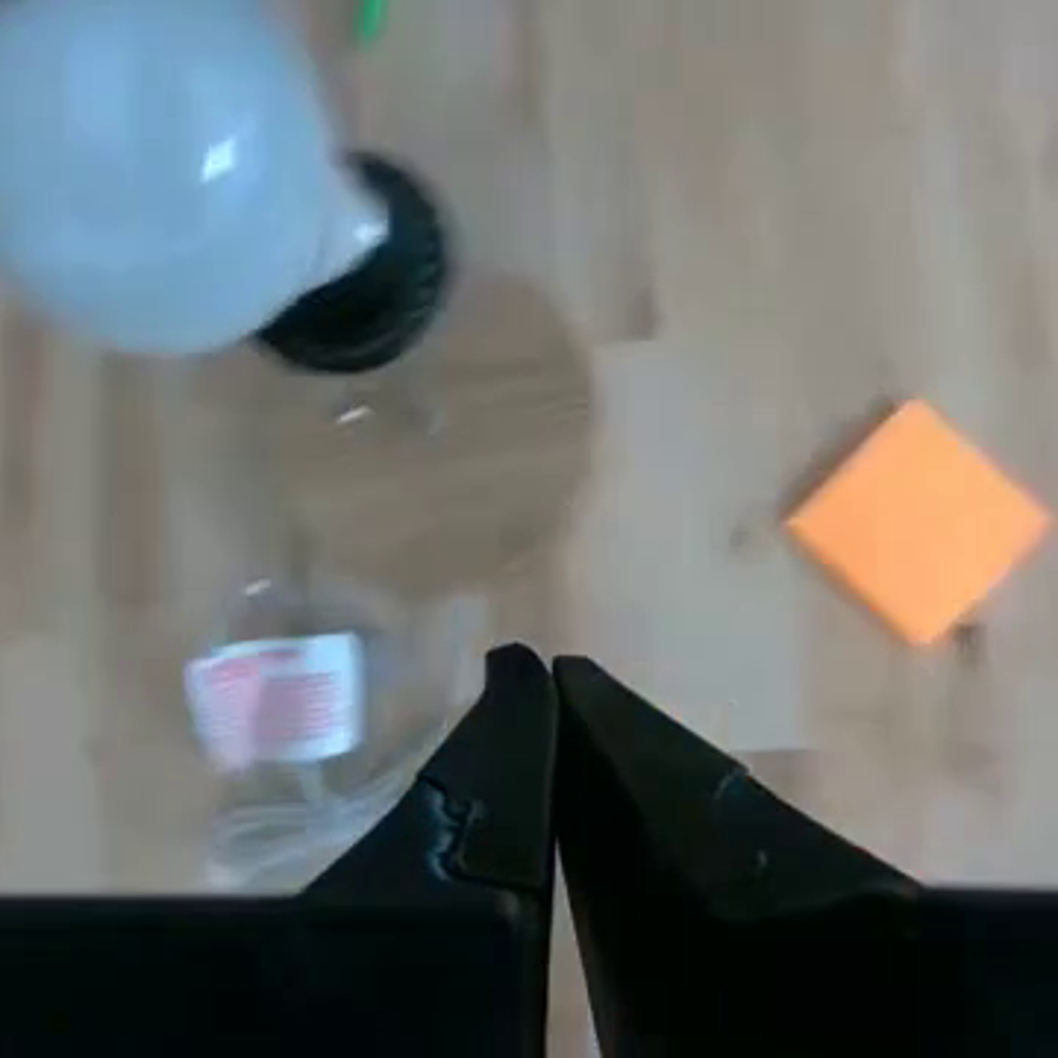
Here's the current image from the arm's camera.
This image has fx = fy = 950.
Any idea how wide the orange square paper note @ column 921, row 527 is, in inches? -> 3.1 in
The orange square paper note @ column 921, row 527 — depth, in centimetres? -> 39.6 cm
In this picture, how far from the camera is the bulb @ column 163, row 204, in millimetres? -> 133 mm
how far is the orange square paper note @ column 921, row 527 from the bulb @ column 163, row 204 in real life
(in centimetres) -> 35.4 cm
